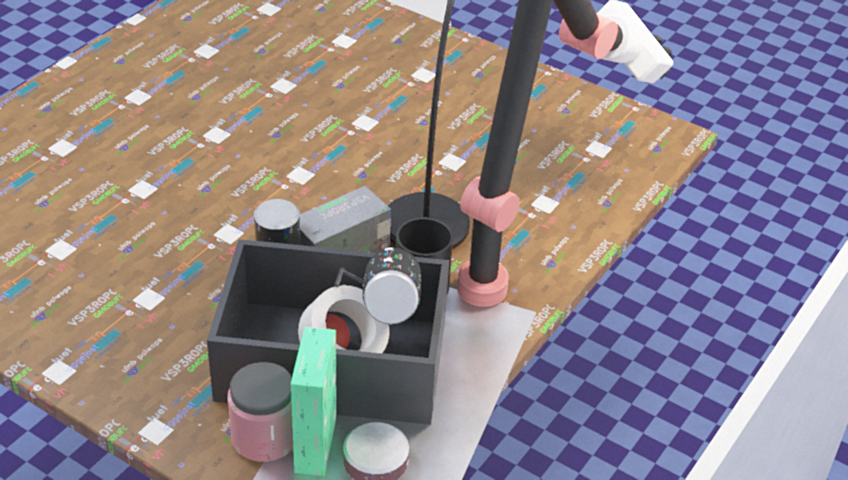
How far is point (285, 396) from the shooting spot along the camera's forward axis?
1.70 m

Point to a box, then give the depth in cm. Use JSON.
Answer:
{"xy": [314, 401], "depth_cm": 164.4}

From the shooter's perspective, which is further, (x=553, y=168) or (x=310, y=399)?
(x=553, y=168)

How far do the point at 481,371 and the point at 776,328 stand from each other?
4.692 feet

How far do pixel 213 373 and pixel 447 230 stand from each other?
1.335 feet

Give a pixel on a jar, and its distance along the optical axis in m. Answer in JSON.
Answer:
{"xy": [261, 412], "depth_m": 1.687}

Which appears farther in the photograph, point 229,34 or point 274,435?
point 229,34

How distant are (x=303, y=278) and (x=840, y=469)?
4.713 feet

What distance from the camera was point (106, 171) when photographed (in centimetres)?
218.6

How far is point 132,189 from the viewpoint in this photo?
215.5 cm

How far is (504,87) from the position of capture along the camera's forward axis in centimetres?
178.1

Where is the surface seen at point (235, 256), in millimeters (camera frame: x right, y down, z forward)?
(-263, 23, 1869)

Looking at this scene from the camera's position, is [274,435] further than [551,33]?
No

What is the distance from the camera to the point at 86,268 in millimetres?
2014

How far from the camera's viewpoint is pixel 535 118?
92.09 inches

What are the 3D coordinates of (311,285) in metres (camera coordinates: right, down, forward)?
(-0.162, 0.065, 1.928)

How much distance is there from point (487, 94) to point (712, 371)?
98.6 cm

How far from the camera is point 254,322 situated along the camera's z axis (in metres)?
1.94

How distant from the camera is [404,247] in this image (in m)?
1.92
